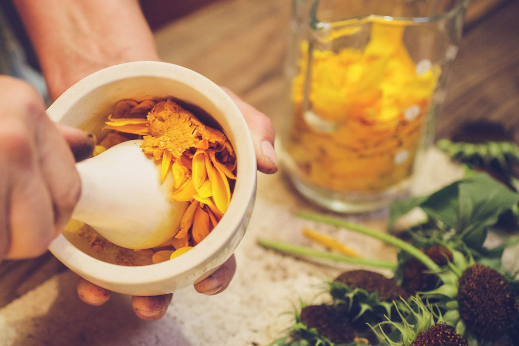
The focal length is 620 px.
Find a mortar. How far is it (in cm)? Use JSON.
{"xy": [212, 113], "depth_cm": 28.3}
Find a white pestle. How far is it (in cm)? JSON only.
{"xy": [128, 198], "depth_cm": 27.1}
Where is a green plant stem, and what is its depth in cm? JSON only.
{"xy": [372, 234], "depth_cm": 36.0}
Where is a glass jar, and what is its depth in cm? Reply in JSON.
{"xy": [365, 71], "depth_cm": 34.9}
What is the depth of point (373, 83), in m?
0.347
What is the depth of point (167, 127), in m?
0.286
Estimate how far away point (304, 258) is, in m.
0.368
